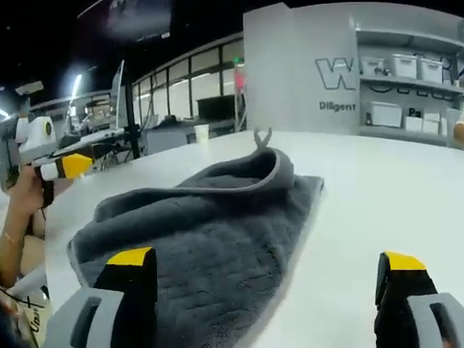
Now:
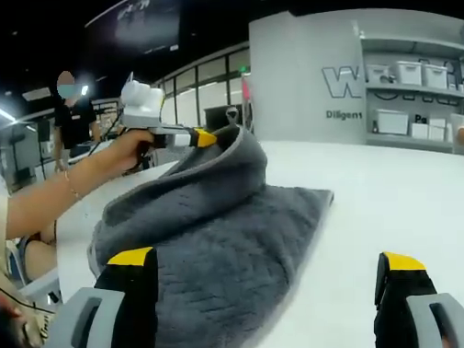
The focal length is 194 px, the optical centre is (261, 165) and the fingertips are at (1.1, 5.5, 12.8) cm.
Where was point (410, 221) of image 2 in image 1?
[405, 211]
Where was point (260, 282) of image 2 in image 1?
[250, 274]
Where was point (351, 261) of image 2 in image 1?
[345, 251]
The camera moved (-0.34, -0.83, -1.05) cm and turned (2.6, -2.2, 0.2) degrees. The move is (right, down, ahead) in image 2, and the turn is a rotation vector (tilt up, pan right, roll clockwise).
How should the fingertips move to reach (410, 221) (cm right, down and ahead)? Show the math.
In image 1: (405, 211)
Lens distortion: too large to triangulate
Depth by eye ≈ 23.6 cm
Right of the camera ≈ 24.1 cm
Down from the camera ≈ 9.1 cm
From the fingertips = (right, down, depth) − fingertips = (24.1, 9.1, 23.6) − (1.1, 5.5, 12.8) = (23.0, 3.6, 10.8) cm
Between the fingers? no
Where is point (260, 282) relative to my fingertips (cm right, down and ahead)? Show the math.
In image 1: (250, 274)
Lens distortion: too large to triangulate
Depth by eye ≈ 16.9 cm
Right of the camera ≈ -0.1 cm
Down from the camera ≈ 11.7 cm
From the fingertips = (right, down, depth) − fingertips = (-0.1, 11.7, 16.9) − (1.1, 5.5, 12.8) = (-1.2, 6.2, 4.1) cm
Between the fingers? no
